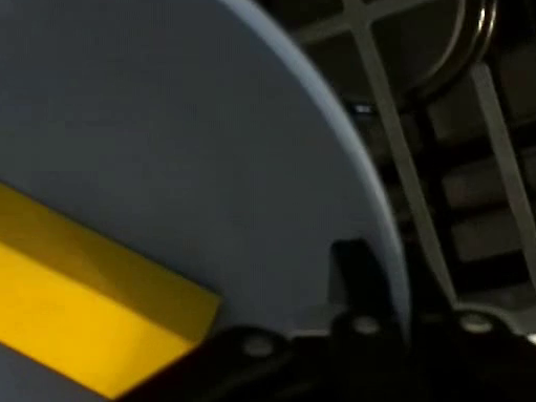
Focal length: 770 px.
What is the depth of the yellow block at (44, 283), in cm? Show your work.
Physical size: about 3.8 cm
Edges: (12, 346), (75, 224)
Apparent size = sqrt((75 - 12)^2 + (346 - 224)^2) = 137 px
Depth = focal length * physical size / apparent size = 770 * 3.8 / 137 = 21.4 cm
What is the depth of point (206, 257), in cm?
22.0
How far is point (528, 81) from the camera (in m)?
0.439
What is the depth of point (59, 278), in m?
0.208
